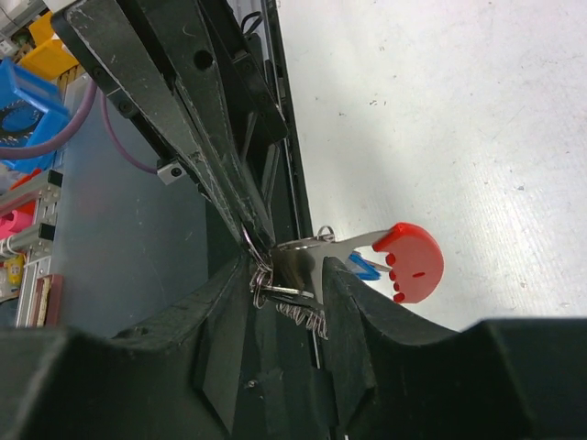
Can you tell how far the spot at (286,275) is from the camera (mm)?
150 mm

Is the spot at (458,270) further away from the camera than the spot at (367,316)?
Yes

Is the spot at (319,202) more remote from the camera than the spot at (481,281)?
Yes

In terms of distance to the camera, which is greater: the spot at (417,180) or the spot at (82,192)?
The spot at (82,192)

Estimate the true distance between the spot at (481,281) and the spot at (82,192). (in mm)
696 mm

